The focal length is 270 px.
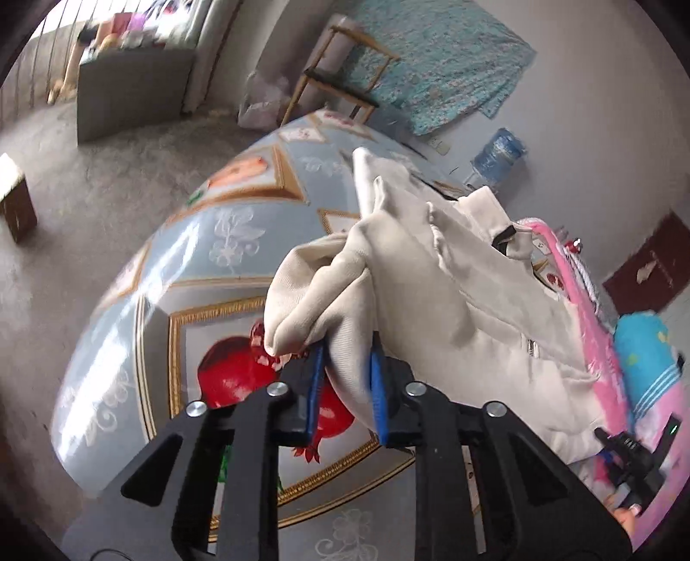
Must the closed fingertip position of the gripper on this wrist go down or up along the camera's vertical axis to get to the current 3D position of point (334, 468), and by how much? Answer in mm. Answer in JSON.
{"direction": "down", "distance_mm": 61}

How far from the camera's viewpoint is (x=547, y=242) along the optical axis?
0.629 m

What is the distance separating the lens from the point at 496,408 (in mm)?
65

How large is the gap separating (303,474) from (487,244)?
0.329 meters

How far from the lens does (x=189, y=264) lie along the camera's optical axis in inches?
5.48

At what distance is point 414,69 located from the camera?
138.2cm

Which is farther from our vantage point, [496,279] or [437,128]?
[437,128]

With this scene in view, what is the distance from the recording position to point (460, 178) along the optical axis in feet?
5.687

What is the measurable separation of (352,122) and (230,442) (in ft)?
1.757

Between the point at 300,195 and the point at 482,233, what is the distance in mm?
296

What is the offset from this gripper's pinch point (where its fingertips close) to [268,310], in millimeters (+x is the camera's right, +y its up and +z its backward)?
(-40, 17, 0)

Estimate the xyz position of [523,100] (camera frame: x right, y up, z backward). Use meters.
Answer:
(1.293, 1.278, -1.297)

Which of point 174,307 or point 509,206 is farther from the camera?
point 509,206

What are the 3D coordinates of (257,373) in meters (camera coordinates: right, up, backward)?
(-0.045, -0.049, -0.121)

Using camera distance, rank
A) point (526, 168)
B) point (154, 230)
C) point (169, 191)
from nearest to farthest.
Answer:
point (154, 230) → point (169, 191) → point (526, 168)

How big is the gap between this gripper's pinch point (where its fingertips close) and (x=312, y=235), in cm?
10.1

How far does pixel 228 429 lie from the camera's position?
0.064 metres

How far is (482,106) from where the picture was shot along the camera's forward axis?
56.71 inches

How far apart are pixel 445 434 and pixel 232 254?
15.0 centimetres

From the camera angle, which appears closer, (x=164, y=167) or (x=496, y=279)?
(x=496, y=279)

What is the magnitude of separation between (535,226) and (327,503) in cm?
96.0

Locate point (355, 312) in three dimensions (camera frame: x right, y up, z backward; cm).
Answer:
(0.4, -1.6, -11.7)

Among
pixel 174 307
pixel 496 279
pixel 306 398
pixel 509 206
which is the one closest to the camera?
pixel 306 398

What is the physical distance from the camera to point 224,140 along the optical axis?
1041 millimetres

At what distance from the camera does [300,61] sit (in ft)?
4.336

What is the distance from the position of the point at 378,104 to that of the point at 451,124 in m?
0.827

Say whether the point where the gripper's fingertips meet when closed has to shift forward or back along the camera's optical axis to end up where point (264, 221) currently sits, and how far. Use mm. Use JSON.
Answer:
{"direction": "forward", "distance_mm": 56}
